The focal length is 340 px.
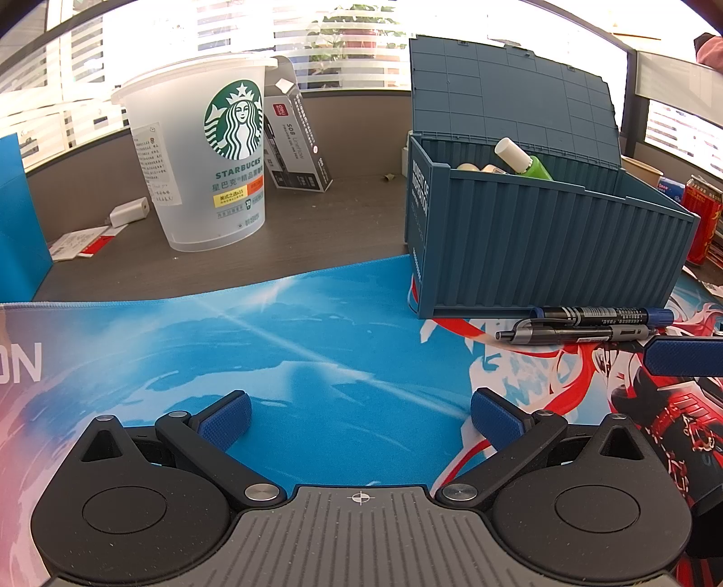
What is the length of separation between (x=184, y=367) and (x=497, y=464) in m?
0.171

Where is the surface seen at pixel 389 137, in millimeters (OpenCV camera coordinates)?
(40, -249, 435)

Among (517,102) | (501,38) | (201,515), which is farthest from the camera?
(501,38)

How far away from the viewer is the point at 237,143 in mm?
249

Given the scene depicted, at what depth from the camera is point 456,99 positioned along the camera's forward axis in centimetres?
22.5

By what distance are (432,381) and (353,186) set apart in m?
0.331

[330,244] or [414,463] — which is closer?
[414,463]

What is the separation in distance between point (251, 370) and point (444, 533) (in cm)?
14.6

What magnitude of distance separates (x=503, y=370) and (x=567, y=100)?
9.97 inches

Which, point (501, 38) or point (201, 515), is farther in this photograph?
point (501, 38)

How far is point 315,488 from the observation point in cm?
6.2

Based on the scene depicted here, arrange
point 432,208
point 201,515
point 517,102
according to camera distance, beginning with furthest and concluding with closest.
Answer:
point 517,102 → point 432,208 → point 201,515

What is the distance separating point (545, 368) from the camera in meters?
0.171

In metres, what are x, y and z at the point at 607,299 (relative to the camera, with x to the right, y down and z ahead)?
(0.173, -0.009, 0.192)

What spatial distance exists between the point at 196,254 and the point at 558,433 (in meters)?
0.311

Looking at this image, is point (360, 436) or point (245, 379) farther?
point (245, 379)

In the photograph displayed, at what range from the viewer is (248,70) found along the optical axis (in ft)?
0.709

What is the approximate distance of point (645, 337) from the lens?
179mm

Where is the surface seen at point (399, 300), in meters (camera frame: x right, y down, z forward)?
(0.025, -0.008, 0.223)

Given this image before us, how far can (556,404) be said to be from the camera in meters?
0.151

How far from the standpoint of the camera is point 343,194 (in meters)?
0.399

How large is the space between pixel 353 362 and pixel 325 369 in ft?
0.050

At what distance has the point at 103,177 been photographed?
349mm
